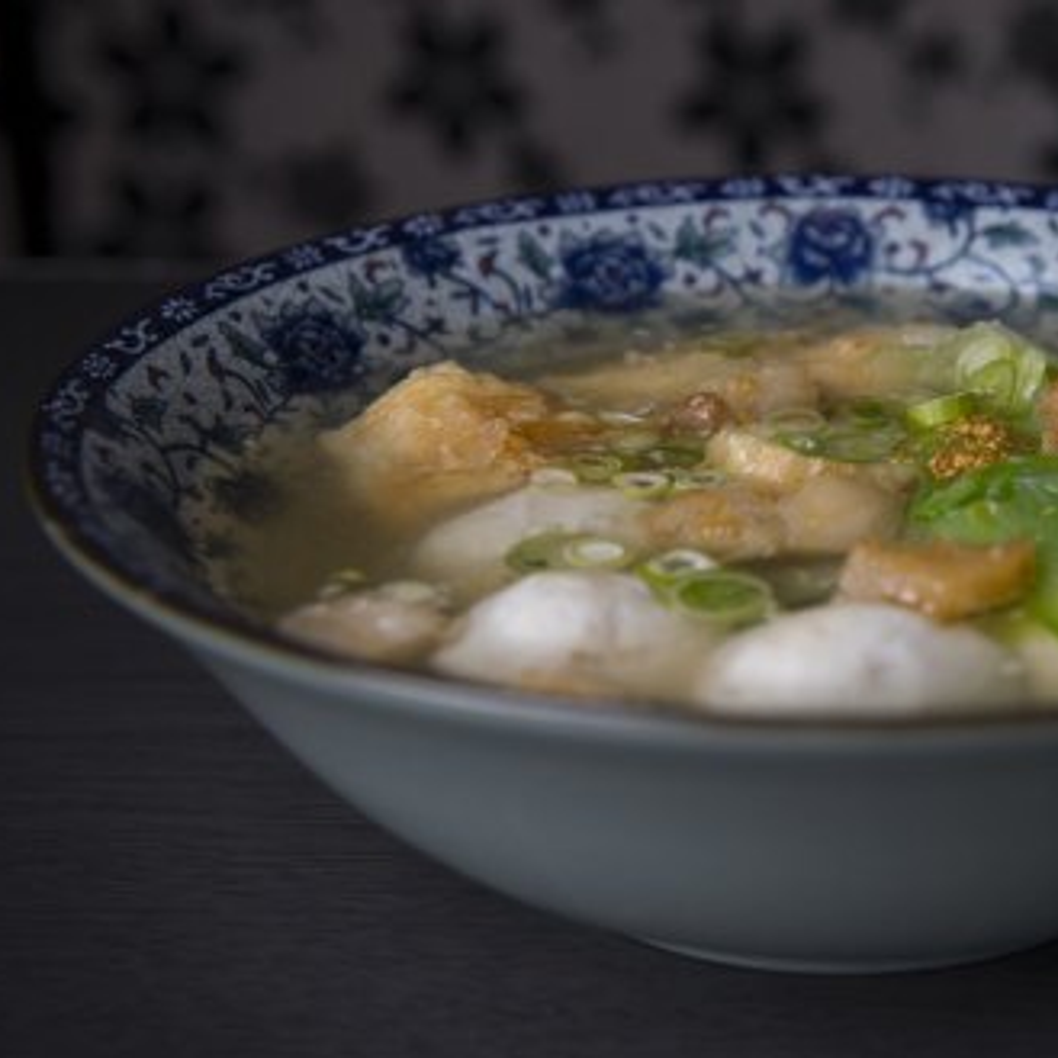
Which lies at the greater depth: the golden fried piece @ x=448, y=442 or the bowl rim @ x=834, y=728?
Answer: The golden fried piece
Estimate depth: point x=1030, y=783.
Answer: Approx. 37.7 cm
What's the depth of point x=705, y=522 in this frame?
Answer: Approx. 47.7 cm
